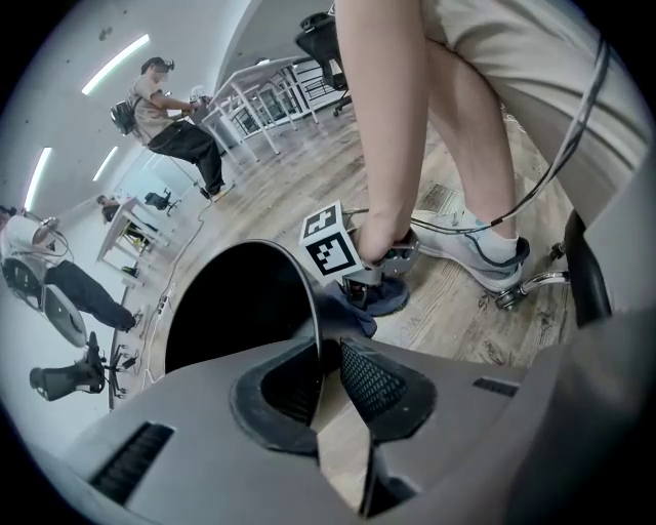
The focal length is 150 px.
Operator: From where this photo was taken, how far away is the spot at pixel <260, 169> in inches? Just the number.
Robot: 44.2
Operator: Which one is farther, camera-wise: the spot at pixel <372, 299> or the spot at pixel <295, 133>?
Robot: spot at pixel <295, 133>
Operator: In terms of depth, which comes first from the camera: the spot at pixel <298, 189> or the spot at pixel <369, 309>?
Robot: spot at pixel <369, 309>
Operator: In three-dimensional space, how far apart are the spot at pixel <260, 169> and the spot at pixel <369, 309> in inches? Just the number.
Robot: 54.0
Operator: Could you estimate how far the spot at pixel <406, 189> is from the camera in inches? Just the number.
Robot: 6.5
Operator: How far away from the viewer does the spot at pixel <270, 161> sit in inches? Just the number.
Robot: 45.5
